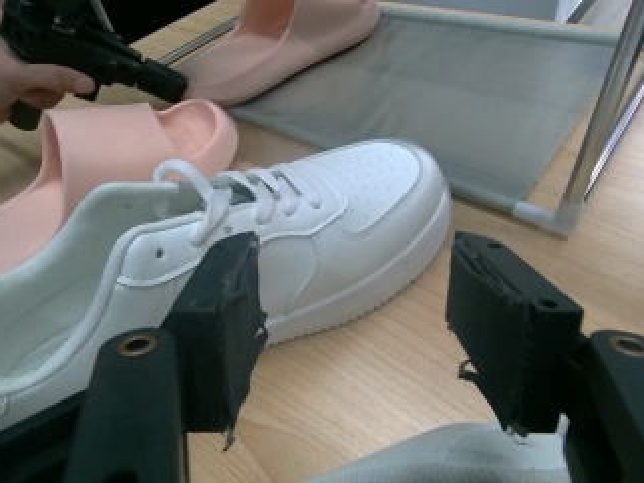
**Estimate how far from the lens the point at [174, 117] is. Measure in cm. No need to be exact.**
38 cm.

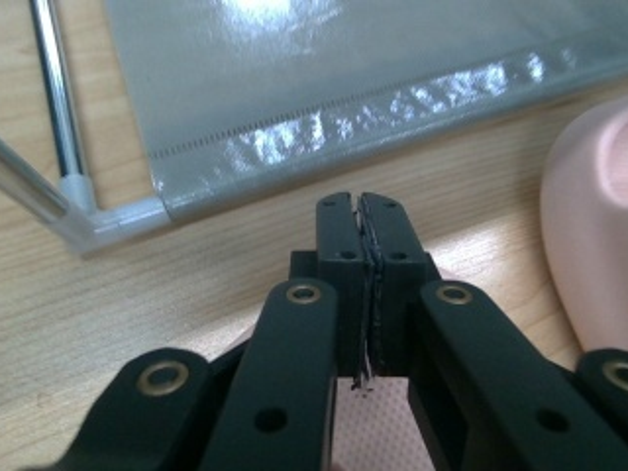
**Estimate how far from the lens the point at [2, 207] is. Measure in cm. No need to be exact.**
16 cm.

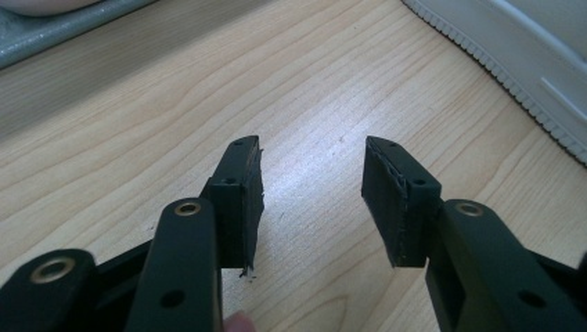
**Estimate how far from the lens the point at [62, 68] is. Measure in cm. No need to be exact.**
16 cm.

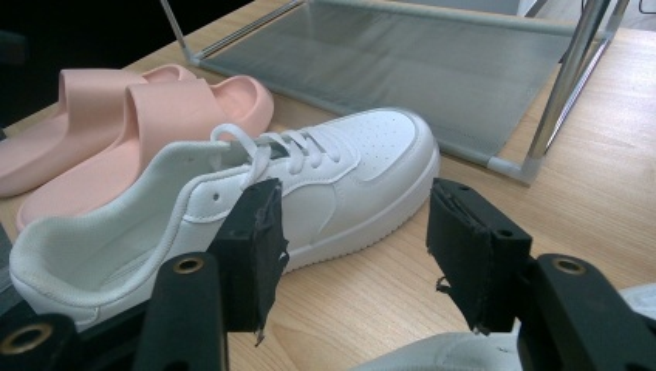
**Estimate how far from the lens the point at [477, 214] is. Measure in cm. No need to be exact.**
8 cm.

